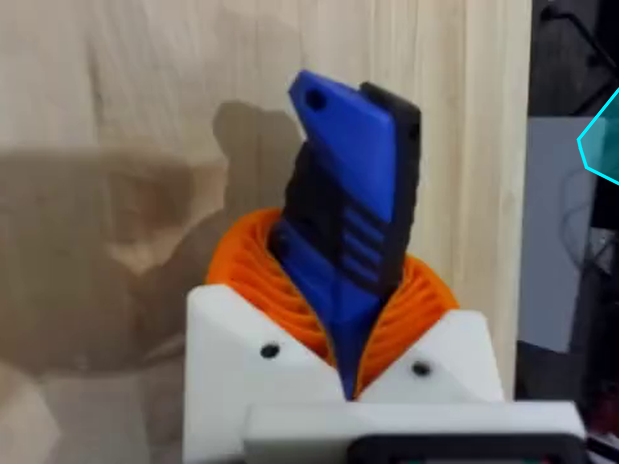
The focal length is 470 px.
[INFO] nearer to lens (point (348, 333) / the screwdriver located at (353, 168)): screwdriver located at (353, 168)
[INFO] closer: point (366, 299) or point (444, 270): point (366, 299)
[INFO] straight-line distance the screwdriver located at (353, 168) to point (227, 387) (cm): 6.6
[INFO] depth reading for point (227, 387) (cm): 11.8
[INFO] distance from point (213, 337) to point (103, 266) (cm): 7.5
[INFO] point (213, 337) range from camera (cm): 13.3
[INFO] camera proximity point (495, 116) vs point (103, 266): point (103, 266)
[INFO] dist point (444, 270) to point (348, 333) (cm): 16.7
